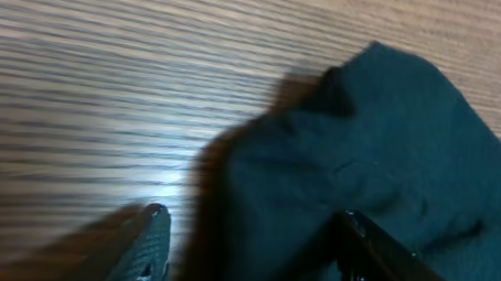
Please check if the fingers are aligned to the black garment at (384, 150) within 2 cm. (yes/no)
no
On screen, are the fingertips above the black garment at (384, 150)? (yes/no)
no
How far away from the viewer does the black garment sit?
approximately 13.5 cm
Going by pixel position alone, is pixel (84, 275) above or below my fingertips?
below
